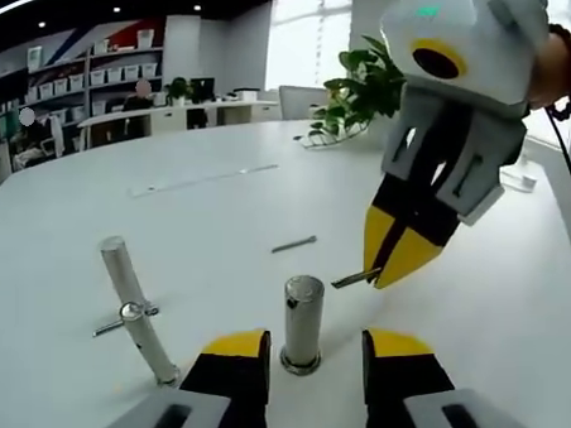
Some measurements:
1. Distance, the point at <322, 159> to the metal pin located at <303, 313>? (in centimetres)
roughly 51.5 cm
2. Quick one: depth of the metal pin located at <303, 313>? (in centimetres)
Its depth is about 12.3 cm.
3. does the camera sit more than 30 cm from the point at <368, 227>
no
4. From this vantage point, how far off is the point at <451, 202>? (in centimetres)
12.2 cm, roughly.
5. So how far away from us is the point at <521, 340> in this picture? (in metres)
About 0.139 m from the camera.
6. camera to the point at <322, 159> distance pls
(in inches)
I'd estimate 23.7 in.
